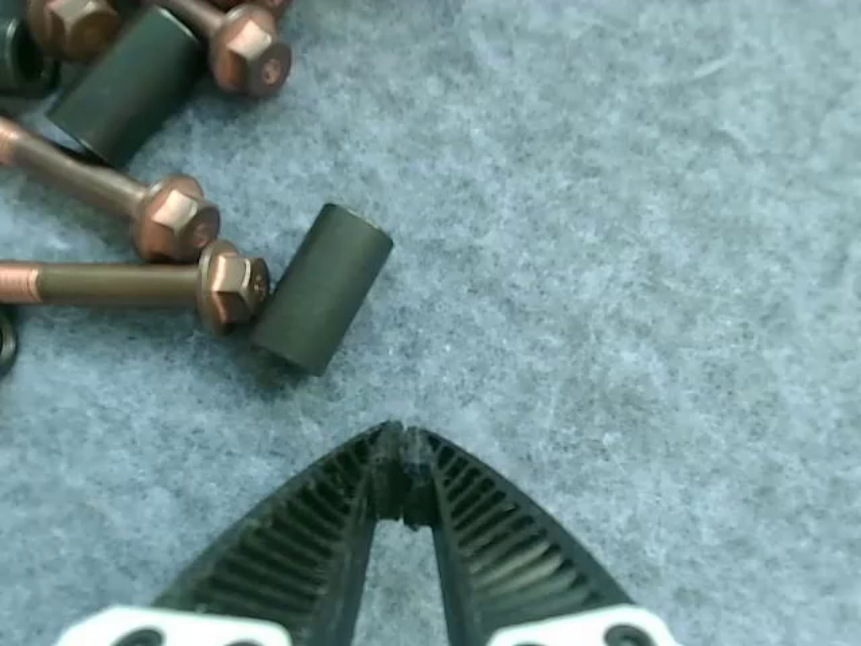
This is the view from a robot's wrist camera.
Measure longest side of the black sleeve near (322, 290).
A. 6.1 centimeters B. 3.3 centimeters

B. 3.3 centimeters

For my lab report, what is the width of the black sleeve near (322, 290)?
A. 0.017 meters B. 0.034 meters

A. 0.017 meters

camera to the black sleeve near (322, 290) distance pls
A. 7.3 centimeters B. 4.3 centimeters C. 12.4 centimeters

C. 12.4 centimeters

